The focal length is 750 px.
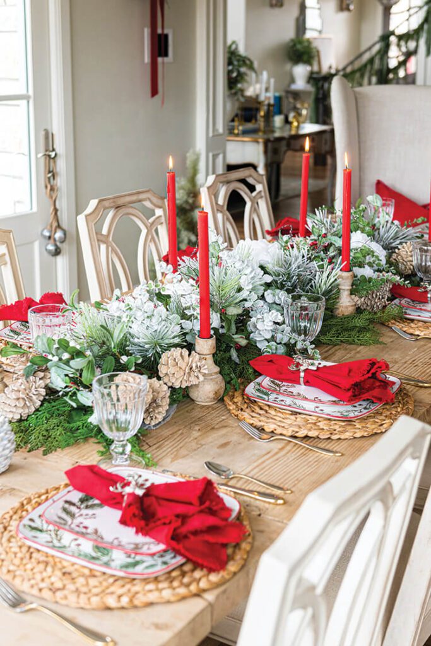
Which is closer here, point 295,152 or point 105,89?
point 105,89

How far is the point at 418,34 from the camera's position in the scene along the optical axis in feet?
16.6

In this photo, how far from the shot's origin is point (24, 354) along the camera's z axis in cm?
131

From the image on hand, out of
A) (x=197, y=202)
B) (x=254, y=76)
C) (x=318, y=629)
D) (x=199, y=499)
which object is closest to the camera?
(x=318, y=629)

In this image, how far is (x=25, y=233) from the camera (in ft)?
9.87

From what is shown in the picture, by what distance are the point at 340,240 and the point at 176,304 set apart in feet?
2.24

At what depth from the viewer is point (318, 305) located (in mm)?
1392

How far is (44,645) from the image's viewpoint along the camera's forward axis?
0.70 meters

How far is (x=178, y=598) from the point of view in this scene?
76 centimetres

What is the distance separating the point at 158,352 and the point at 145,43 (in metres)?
2.63

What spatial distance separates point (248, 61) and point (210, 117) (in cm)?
309

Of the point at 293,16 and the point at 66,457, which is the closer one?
the point at 66,457

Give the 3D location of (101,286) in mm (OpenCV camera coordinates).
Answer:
(-310, -99, 2043)

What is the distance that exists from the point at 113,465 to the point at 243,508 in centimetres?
21

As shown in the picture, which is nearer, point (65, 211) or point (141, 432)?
point (141, 432)

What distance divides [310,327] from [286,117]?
6.93 metres

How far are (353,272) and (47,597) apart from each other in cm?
122

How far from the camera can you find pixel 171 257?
1475 millimetres

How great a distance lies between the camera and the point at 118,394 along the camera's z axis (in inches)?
39.9

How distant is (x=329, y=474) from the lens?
40.9 inches

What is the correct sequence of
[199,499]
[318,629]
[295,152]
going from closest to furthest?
[318,629]
[199,499]
[295,152]

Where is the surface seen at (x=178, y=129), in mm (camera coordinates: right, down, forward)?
(-191, -1008, 3898)

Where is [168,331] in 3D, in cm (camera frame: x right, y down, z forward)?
(-8, 1, 128)
